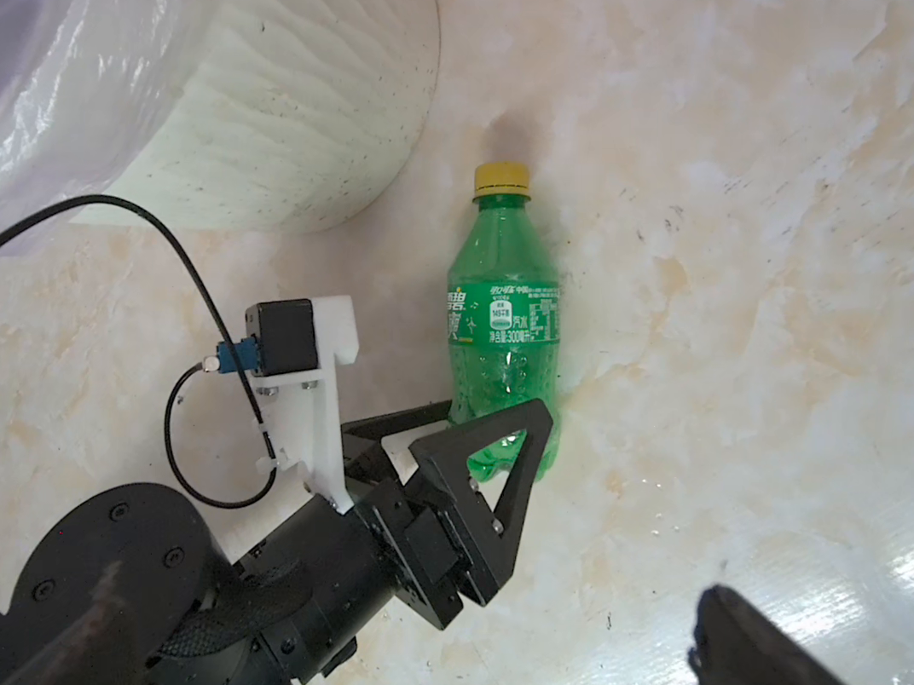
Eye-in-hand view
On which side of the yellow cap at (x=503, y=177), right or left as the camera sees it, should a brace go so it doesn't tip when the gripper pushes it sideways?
right
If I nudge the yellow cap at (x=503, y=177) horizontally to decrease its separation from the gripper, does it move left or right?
left
